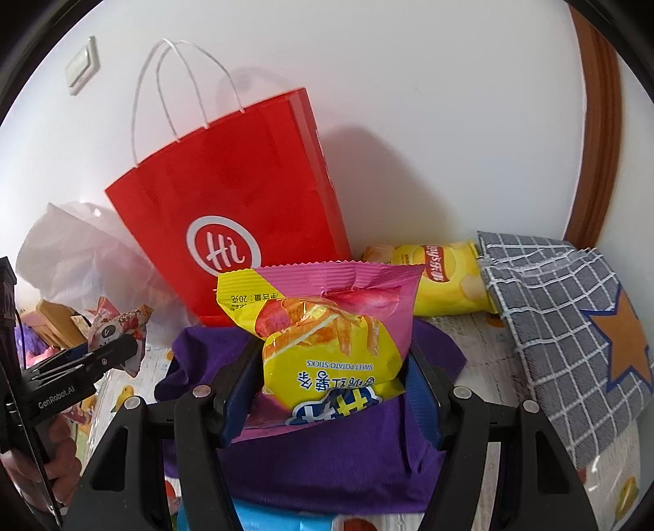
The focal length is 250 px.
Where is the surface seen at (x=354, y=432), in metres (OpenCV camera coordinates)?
(0.023, 0.159, 0.224)

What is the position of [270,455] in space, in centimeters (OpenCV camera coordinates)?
(-6.7, 19.3, 21.8)

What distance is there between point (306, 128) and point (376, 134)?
0.474ft

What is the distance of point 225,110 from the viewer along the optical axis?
243 millimetres

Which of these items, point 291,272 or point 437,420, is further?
point 291,272

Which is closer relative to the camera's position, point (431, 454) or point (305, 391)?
point (305, 391)

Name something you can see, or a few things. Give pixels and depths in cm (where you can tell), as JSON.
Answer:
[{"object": "yellow chips bag", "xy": [442, 282], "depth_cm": 29.6}, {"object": "blue box", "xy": [278, 519]}, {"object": "light switch", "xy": [84, 65]}, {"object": "grey checked cloth", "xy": [572, 327]}]

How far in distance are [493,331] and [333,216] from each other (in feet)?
0.791

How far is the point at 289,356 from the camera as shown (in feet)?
0.267

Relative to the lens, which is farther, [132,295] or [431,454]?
[132,295]

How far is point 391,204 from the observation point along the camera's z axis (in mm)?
337

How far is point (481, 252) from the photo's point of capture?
1.087 ft

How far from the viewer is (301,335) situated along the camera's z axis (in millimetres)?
84

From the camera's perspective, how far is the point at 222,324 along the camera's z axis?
32.8cm

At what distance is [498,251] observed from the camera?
0.313 metres

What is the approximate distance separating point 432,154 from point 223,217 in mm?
264

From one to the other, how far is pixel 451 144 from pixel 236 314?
32.4 centimetres

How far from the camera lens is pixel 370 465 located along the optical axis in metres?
0.193
